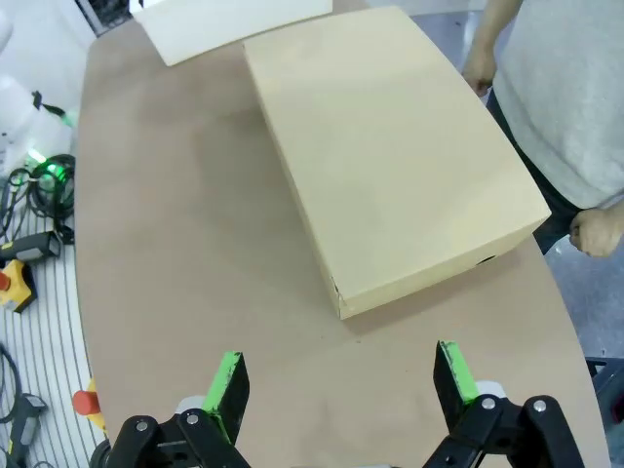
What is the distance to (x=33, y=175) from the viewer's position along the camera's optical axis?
58.2 cm

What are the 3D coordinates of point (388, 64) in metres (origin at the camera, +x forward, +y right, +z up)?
(0.347, 0.085, 0.194)

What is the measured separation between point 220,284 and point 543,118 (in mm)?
535

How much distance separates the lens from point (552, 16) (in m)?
0.35

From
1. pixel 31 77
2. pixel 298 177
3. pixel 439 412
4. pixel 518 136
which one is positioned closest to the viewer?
pixel 298 177

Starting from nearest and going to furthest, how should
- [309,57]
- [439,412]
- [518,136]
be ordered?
[439,412]
[309,57]
[518,136]

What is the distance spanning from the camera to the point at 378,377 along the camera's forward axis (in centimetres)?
35.2

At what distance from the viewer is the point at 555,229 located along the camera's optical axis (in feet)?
1.89

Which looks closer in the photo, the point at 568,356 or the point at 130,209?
the point at 568,356

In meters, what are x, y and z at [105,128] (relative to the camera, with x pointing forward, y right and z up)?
(0.522, -0.358, 0.200)

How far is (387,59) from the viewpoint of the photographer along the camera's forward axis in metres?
0.35

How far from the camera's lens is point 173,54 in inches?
20.98

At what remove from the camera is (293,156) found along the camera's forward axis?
0.32 meters

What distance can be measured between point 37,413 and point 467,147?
0.79 m

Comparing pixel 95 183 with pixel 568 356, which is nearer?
pixel 568 356

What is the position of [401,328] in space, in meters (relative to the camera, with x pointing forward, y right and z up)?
(0.369, 0.099, -0.094)

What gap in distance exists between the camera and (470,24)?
72.48 inches

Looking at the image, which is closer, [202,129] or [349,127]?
[349,127]

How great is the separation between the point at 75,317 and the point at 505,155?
0.70 meters

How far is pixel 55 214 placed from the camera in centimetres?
59.2

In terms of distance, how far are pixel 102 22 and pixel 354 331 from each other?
3235 millimetres

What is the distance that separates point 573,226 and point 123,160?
2.564ft

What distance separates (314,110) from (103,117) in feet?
1.44
